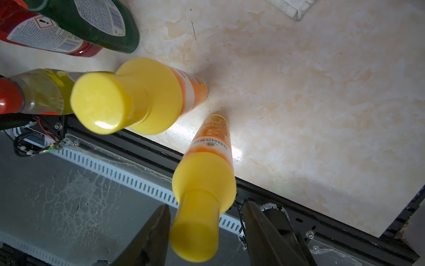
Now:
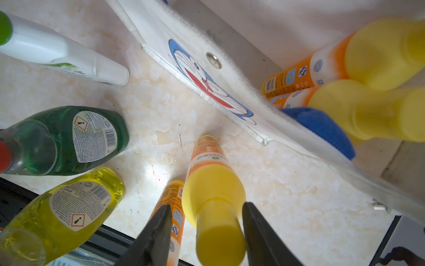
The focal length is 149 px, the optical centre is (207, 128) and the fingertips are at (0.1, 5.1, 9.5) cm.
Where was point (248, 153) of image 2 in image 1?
[276, 36]
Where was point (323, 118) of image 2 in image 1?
out of view
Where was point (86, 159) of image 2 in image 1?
[89, 19]
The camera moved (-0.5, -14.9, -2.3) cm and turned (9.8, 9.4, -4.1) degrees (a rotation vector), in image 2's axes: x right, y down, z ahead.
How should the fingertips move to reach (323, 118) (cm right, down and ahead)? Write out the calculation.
Same point in image 1: out of view, so can't triangulate
Depth ≈ 8.7 cm
Right of the camera = (x − centre x) × depth ÷ focal length = (323 − 207) × 8.7 ÷ 149 = 6.8 cm
Down from the camera = (y − centre y) × depth ÷ focal length = (118 − 128) × 8.7 ÷ 149 = -0.6 cm
From the fingertips = (right, down, depth) − fingertips = (6.8, -0.6, 8.7) − (0.1, 5.1, 9.5) = (6.7, -5.7, -0.8) cm
Between the fingers? no
